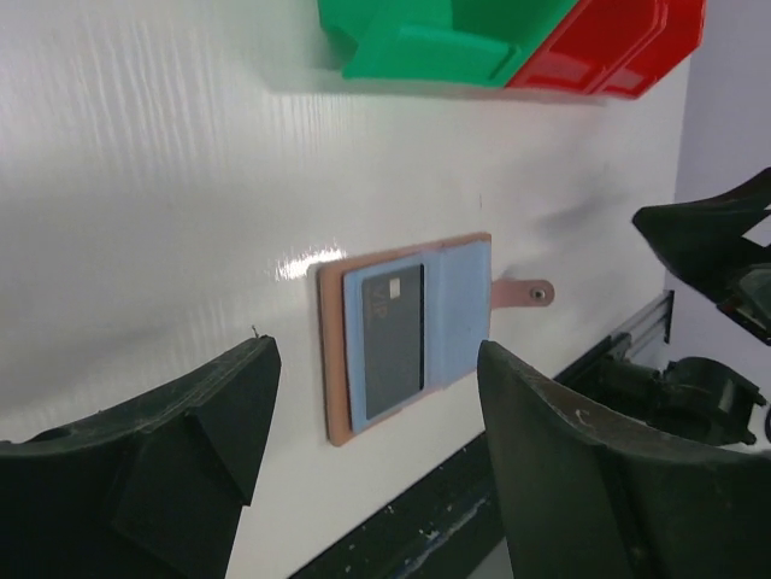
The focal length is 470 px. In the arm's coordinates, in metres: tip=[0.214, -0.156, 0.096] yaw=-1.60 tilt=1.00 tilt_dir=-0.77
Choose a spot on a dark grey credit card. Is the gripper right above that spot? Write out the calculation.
Dark grey credit card: at (392, 296)
Where the gripper would land: (235, 298)
Offset right in the picture ≈ 0.095 m
Offset up in the picture ≈ -0.012 m
Picture right, in the arm's axes = (cos(yaw), sin(yaw)) = (cos(-1.60), sin(-1.60)) = (-0.029, -1.000)
Picture up, in the arm's axes = (-sin(yaw), cos(yaw)) = (1.000, -0.029)
Move = offset right × picture right + offset up × picture up = 0.095 × (-0.029, -1.000) + (-0.012) × (1.000, -0.029) = (-0.015, -0.095) m
Target = tip + move = (0.214, -0.156) + (-0.015, -0.095) = (0.199, -0.251) m
Distance to move = √((-0.015)² + (-0.095)²) = 0.096 m
Lined up (within 0.02 m)? 0.096 ≥ 0.02, so no
